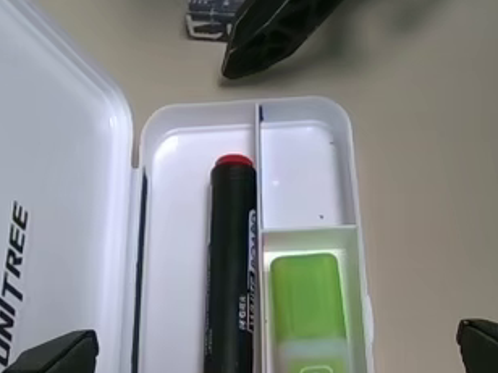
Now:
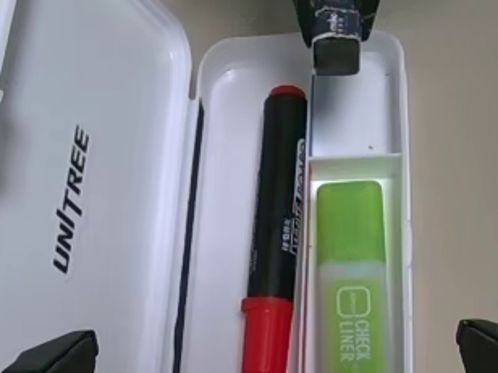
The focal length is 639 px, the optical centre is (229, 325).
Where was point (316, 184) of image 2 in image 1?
[269, 257]
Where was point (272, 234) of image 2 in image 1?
[227, 312]
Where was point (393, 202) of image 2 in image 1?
[350, 275]
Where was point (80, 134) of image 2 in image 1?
[18, 211]
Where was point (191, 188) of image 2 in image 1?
[137, 261]
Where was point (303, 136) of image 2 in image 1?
[253, 207]
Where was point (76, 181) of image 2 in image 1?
[16, 263]
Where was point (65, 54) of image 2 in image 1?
[1, 126]
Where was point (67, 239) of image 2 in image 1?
[7, 328]
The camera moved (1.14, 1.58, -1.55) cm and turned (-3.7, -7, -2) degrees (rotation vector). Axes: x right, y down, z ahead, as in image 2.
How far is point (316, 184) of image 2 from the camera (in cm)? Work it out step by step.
Match in image 1: (269, 257)
Lens distortion: small
Corrected for the turn = (269, 257) rotated by (3.7, 7, 2) degrees = (352, 216)
Disparity in x = 352 - 316 = 36 px
Pixels from centre = 352 - 229 = 123 px
Depth = (focal length * move right - pixels from centre * move ahead) / disparity = (639 * 1.14 - 123 * (-1.55)) / 36 = (728.46 - (-190.65)) / 36 = 919.11 / 36 = 25.5 cm
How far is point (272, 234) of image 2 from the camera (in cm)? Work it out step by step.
Match in image 1: (227, 312)
Lens distortion: small
Corrected for the turn = (227, 312) rotated by (3.7, 7, 2) degrees = (307, 272)
Disparity in y = 272 - 234 = 38 px
Pixels from centre = 272 - 325 = -53 px
Depth = (focal length * move down - pixels from centre * move ahead) / disparity = (639 * 1.58 - (-53) * (-1.55)) / 38 = (1009.62 - 82.15) / 38 = 927.47 / 38 = 24.4 cm
